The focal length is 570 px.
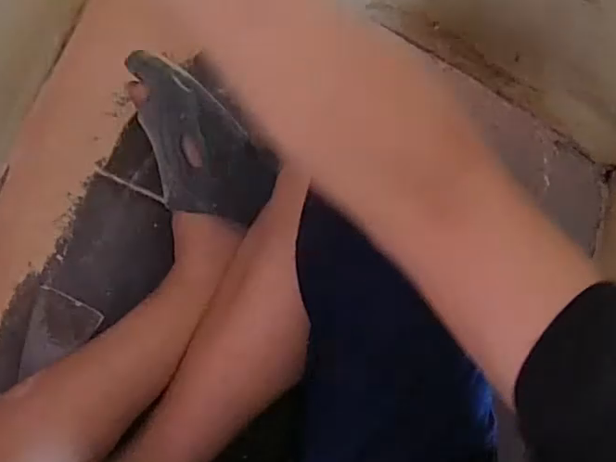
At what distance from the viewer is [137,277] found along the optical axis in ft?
1.81

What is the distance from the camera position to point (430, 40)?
0.62m

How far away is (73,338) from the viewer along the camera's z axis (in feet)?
1.74

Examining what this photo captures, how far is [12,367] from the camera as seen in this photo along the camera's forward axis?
0.51 meters

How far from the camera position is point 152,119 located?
0.48 m

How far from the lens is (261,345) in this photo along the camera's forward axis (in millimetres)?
444

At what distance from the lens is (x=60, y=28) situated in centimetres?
50.2

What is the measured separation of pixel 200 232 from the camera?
0.50 meters

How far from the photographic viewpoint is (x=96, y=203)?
0.55m
